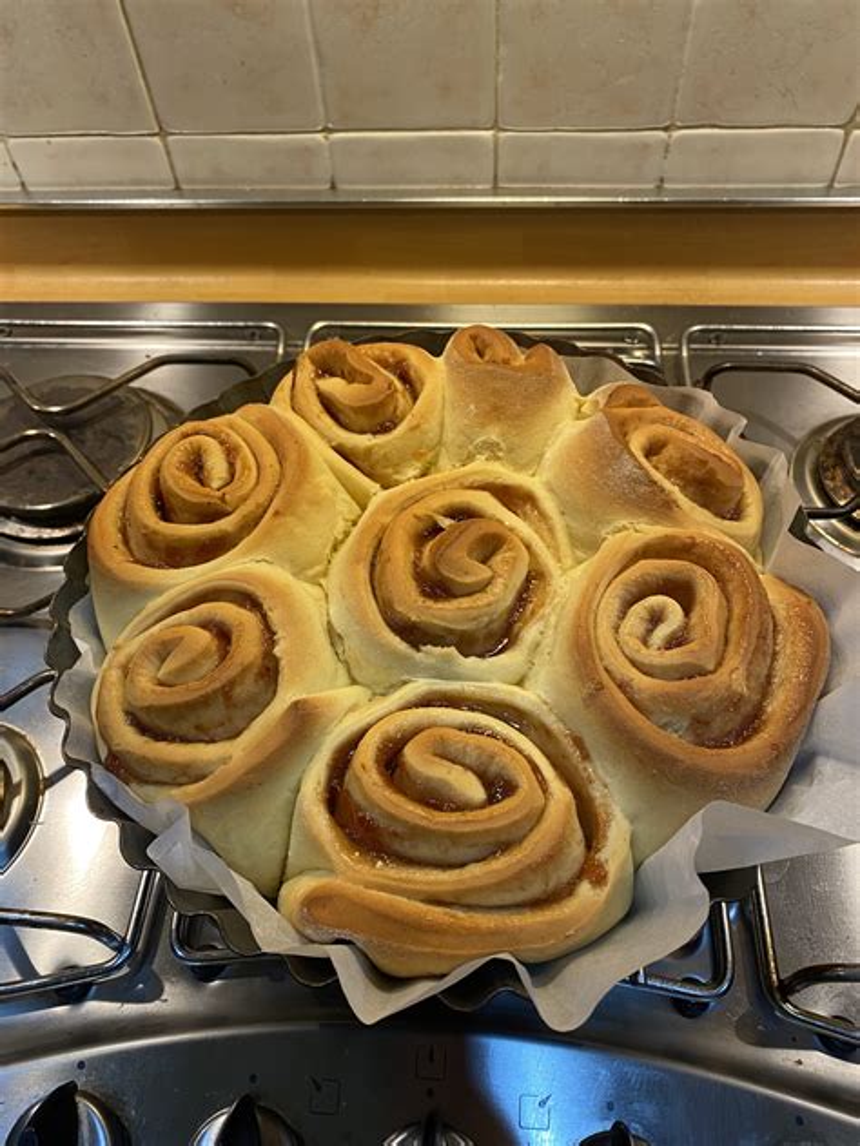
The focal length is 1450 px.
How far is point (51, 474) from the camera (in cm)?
72.3
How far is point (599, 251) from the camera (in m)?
0.83
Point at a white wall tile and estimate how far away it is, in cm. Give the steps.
Pixel: (753, 156)
Opposite edges: (666, 160), (837, 155)
Size in pixels = √((837 - 666)² + (160 - 155)²) = 171 px
Real size ≈ 9.4 cm
Distance = focal length × real size / size in pixels = 1450 × 9.4 / 171 = 79.7 cm
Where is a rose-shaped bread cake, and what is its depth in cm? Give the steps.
Pixel: (456, 835)
Opposite edges: (293, 831), (626, 838)
Size in pixels = √((626 - 293)² + (838 - 831)²) = 333 px
Real size ≈ 12.2 cm
Distance = focal length × real size / size in pixels = 1450 × 12.2 / 333 = 53.1 cm
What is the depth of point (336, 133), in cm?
80.3
